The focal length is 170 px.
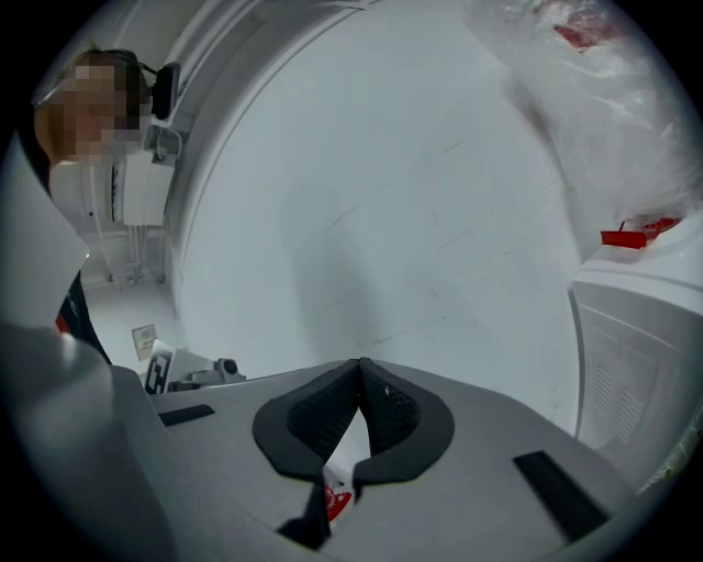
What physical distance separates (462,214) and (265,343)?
0.702 metres

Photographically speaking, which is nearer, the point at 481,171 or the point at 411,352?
the point at 481,171

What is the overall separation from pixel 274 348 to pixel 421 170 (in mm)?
677

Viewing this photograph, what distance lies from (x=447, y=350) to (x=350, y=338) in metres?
0.223

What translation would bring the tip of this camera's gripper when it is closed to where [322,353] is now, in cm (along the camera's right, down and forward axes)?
(-8.0, 16.6, 33.6)

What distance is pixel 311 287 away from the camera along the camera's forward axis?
43.1cm

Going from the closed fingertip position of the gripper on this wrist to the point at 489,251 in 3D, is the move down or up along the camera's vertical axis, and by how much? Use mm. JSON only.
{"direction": "up", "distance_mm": 98}

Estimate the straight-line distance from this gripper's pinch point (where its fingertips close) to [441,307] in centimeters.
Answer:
26.2

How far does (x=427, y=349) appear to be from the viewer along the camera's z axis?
31.7cm

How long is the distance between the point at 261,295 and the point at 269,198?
1.063 ft

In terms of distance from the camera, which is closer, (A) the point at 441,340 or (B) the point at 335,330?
(A) the point at 441,340

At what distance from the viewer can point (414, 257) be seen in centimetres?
31.2

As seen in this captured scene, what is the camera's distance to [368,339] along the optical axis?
0.378 m

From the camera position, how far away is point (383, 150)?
0.308 metres

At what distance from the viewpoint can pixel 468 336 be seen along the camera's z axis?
0.908 feet

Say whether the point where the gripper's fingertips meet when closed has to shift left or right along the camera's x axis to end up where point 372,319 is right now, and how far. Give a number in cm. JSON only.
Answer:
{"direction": "right", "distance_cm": 5.2}

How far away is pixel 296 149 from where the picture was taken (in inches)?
15.87

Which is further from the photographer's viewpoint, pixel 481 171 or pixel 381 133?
pixel 381 133

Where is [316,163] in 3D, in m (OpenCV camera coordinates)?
(-0.095, -0.301, 0.381)

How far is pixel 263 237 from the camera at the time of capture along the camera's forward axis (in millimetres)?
494

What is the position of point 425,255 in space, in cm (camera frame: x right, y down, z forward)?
(13.9, -4.2, 30.2)

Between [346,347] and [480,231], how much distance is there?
1.290ft

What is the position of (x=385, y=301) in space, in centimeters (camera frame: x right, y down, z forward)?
(6.8, 5.2, 35.0)

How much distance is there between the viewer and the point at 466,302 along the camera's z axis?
0.902 ft

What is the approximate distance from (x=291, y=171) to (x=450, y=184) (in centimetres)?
41.5
